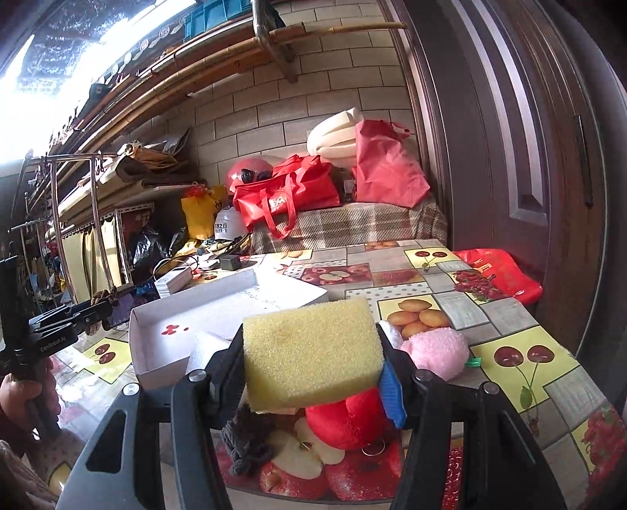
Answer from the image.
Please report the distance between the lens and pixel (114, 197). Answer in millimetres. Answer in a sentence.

Seen from the camera, pixel (114, 197) lies at a depth of 843 mm.

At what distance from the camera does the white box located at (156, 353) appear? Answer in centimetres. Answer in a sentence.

In this image, the depth of the white box located at (156, 353) is roughly 30.2 cm.

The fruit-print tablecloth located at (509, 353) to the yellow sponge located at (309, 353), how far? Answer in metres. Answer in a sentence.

Going straight from the fruit-print tablecloth located at (509, 353) to the yellow sponge located at (309, 353) covers 0.262 m.

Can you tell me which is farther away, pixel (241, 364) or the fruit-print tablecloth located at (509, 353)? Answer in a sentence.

Given pixel (241, 364) and the fruit-print tablecloth located at (509, 353), the farther one from the lens is the fruit-print tablecloth located at (509, 353).

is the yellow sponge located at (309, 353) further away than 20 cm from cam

no

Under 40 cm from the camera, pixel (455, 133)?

no

